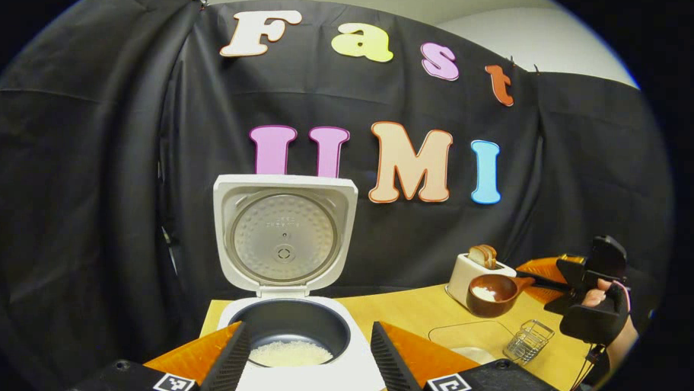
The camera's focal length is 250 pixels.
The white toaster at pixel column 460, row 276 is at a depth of 0.704 metres.
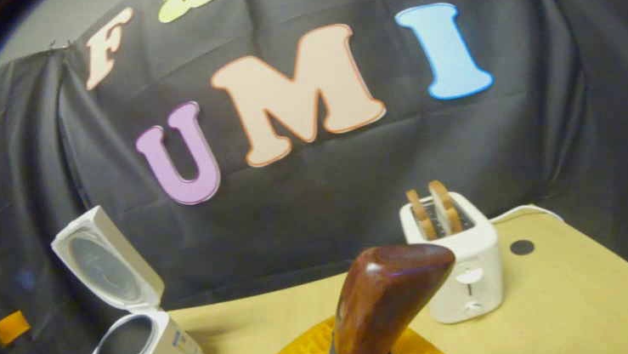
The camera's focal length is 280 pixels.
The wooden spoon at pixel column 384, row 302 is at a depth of 0.071 metres.
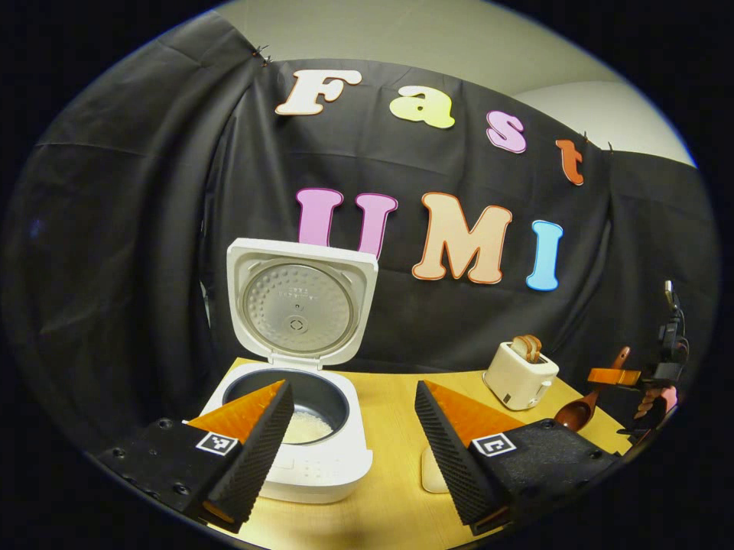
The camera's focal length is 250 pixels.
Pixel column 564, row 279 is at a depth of 0.681 metres.
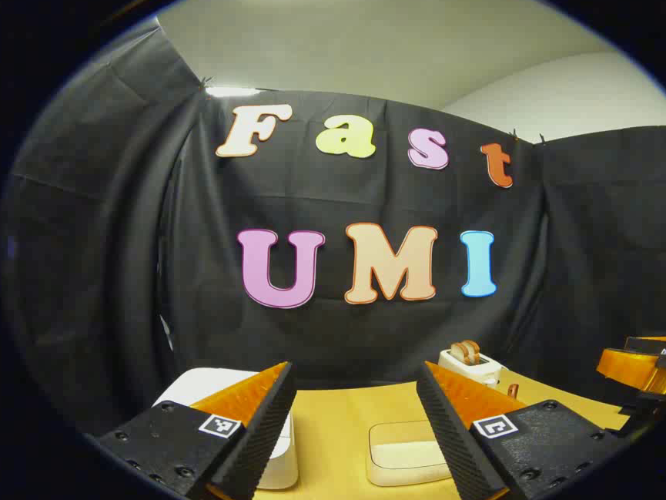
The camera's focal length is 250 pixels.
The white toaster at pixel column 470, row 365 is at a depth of 0.525 metres.
